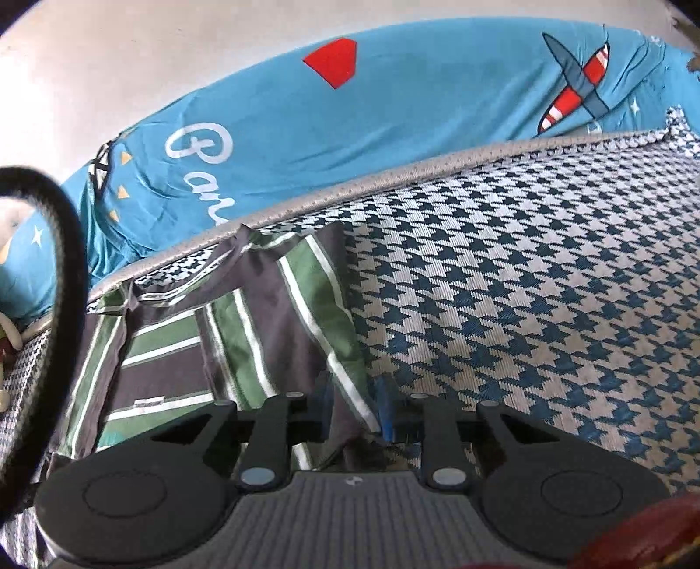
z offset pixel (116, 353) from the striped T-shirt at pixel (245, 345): 3.4 centimeters
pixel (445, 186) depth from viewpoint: 28.8 centimeters
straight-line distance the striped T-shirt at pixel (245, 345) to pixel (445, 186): 22.5 centimeters
